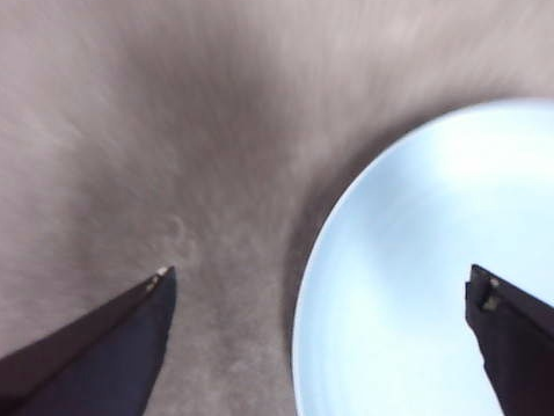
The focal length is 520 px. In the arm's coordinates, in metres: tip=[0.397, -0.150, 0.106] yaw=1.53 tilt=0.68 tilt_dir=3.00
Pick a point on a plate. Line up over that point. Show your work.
Plate: at (452, 212)
Where the gripper would land: (307, 307)
Error right in the picture ≈ 0.065 m
Error up in the picture ≈ 0.043 m
Picture right, in the arm's axes = (cos(yaw), sin(yaw)) = (cos(1.53), sin(1.53)) = (0.041, 0.999)
Picture up, in the arm's axes = (-sin(yaw), cos(yaw)) = (-0.999, 0.041)
Move = error right × picture right + error up × picture up = 0.065 × (0.041, 0.999) + 0.043 × (-0.999, 0.041) = (-0.040, 0.067) m
Target = tip + move = (0.397, -0.150) + (-0.040, 0.067) = (0.357, -0.083) m
Distance to move = √((-0.040)² + 0.067²) = 0.078 m
Lined up already (within 0.02 m)? 0.078 ≥ 0.02, so no
